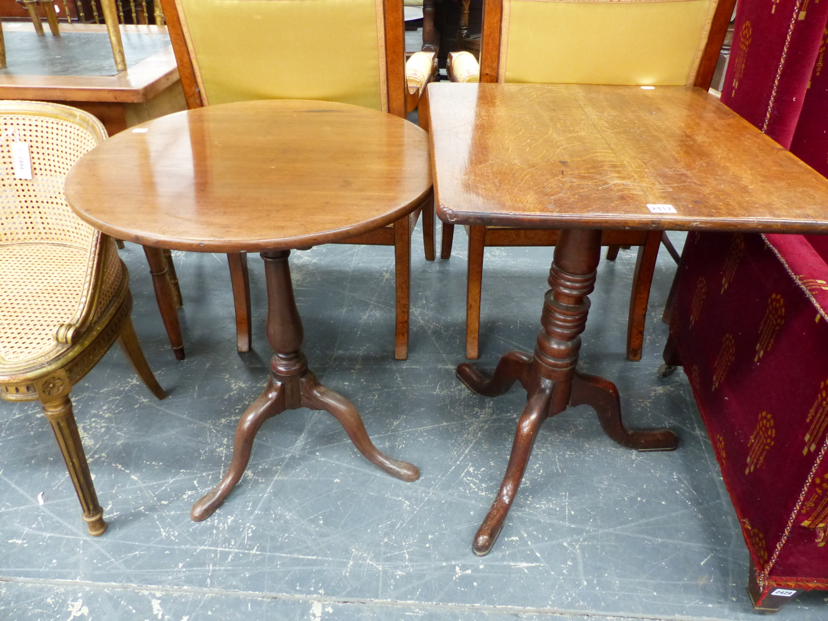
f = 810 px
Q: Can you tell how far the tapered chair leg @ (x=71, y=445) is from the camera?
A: Maybe 1.57 m.
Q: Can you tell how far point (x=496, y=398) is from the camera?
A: Maybe 2.04 m.
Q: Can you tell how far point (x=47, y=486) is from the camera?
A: Maybe 1.77 m.
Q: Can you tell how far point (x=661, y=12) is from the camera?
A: Maybe 1.83 m.
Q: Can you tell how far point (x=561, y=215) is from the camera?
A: Maybe 1.24 m.
